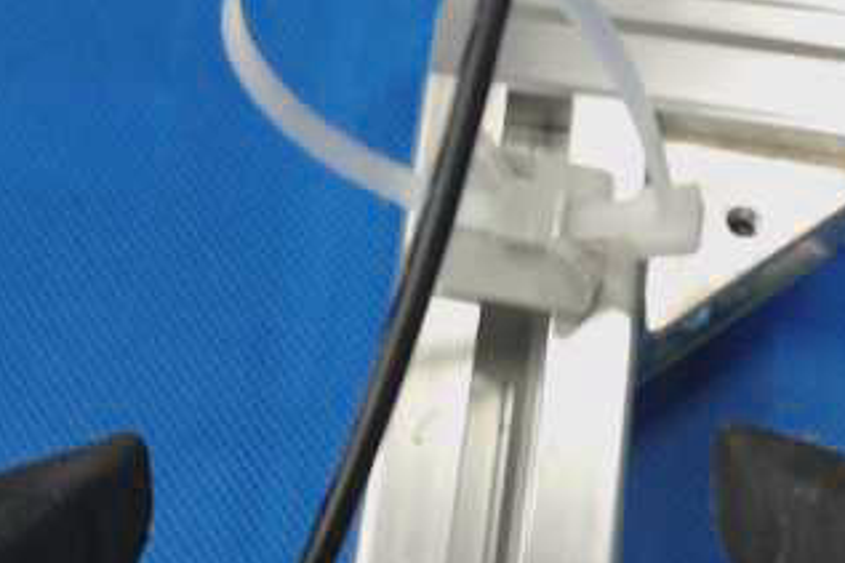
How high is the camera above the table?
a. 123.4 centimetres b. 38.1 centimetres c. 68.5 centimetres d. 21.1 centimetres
d
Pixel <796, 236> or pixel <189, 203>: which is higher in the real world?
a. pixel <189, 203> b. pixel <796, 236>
b
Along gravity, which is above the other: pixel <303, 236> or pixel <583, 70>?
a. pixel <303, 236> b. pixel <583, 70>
b
